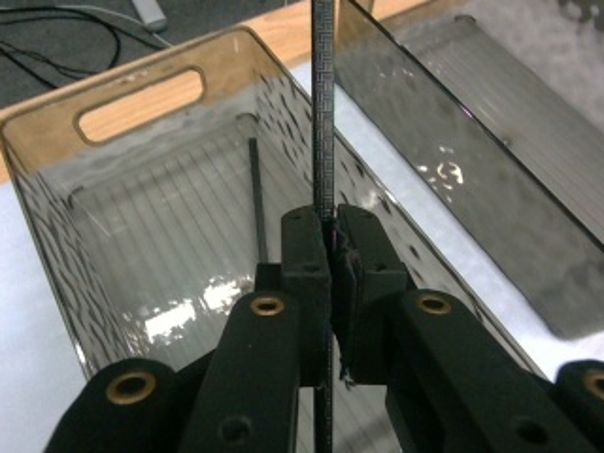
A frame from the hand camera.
**what is distance of the spot at column 236, row 176 to the camera
A rough figure will do.**
29 centimetres

**Would you say the spot at column 144, row 185 sits under 20 centimetres away from the camera?**
No

**The spot at column 552, row 144 — depth? A rough figure will do.**
31 centimetres

**Range to the spot at column 395, row 44? A rough figure will do.**
25 centimetres

